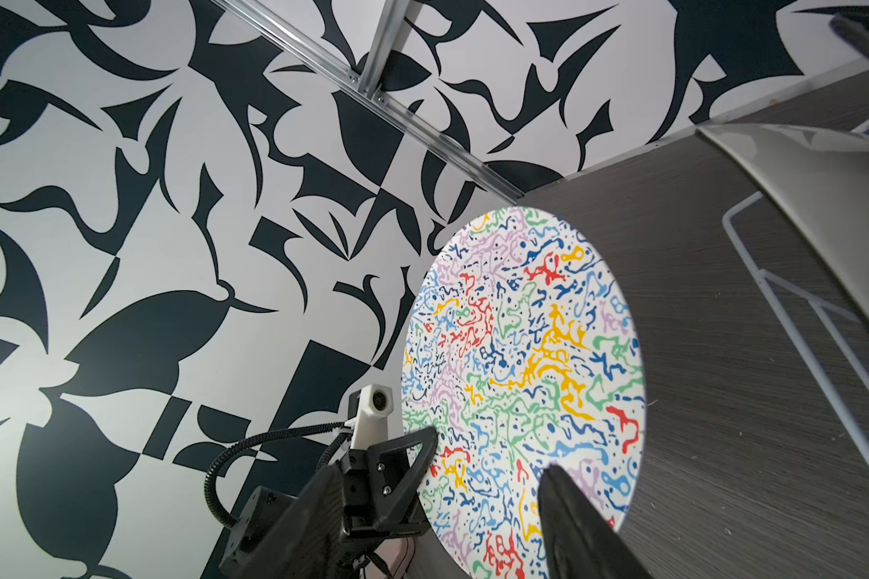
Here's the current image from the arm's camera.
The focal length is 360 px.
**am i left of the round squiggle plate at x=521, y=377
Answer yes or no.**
yes

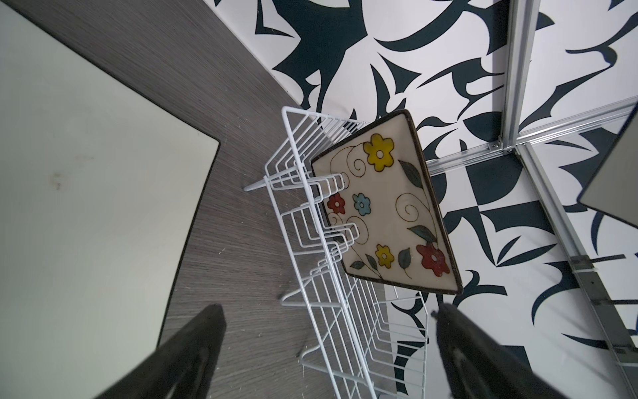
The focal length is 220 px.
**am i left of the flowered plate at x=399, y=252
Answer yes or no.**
yes

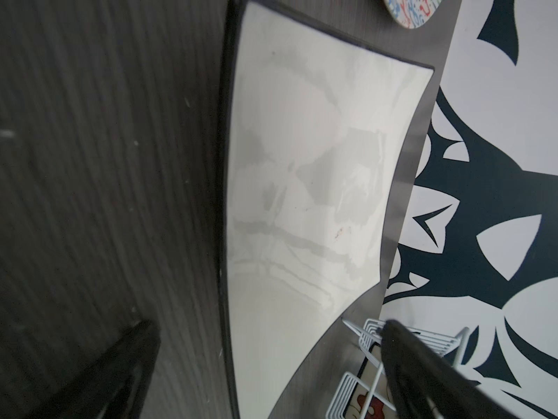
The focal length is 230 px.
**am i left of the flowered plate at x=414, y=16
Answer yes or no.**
yes

